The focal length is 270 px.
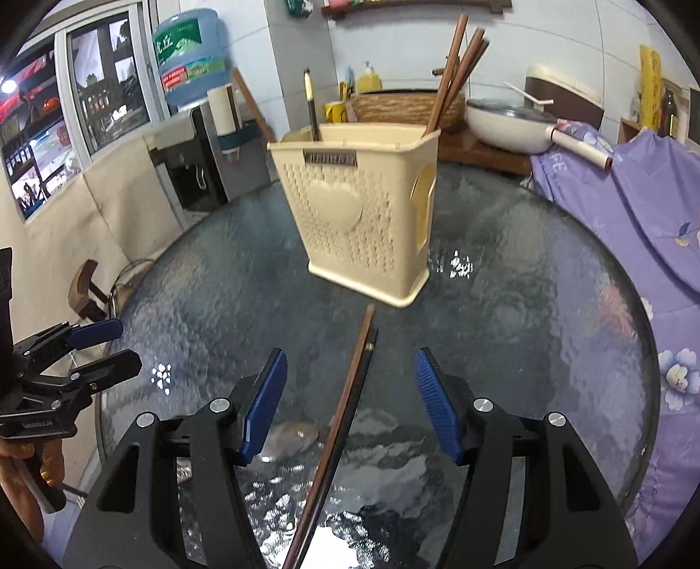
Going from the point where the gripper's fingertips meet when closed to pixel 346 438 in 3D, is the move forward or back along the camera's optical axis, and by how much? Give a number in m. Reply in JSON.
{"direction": "forward", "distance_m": 0.049}

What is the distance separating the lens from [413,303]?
266mm

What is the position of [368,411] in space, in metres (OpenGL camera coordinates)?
(0.015, -0.101, -0.193)

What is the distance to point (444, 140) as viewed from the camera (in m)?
0.673

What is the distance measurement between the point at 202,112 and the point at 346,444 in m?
0.955

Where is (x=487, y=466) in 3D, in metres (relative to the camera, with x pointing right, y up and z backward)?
(0.035, -0.047, -0.050)

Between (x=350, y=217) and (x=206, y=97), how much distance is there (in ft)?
3.064

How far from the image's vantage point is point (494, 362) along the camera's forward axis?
203 mm

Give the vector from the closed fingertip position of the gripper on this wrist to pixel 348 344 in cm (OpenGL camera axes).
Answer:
(-0.2, -2.0, -11.2)

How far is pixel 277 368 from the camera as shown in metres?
0.099

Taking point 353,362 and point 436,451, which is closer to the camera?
point 436,451

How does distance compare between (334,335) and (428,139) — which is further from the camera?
(334,335)

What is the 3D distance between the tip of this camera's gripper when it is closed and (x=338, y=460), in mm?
101

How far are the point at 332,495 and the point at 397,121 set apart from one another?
2.680 feet

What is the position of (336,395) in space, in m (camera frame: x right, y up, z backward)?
(-0.010, -0.092, -0.207)

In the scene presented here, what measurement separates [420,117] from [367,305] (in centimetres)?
64.1

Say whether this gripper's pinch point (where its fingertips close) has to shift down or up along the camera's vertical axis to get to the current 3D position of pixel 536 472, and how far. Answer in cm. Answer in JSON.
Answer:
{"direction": "down", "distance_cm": 1.9}

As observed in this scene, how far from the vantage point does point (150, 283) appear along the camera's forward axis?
0.366 metres

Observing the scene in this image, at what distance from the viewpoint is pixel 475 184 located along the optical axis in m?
0.450

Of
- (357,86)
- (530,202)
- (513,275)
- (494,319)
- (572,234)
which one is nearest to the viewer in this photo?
(494,319)

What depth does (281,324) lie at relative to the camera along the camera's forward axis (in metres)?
0.270

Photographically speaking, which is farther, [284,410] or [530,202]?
[530,202]

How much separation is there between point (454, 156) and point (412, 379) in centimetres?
63.4

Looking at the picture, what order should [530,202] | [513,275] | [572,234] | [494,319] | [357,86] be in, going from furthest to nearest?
[357,86]
[530,202]
[572,234]
[513,275]
[494,319]

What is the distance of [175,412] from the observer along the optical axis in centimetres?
20.1

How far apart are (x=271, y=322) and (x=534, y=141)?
2.407 feet

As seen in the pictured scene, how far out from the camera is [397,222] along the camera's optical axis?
0.648ft
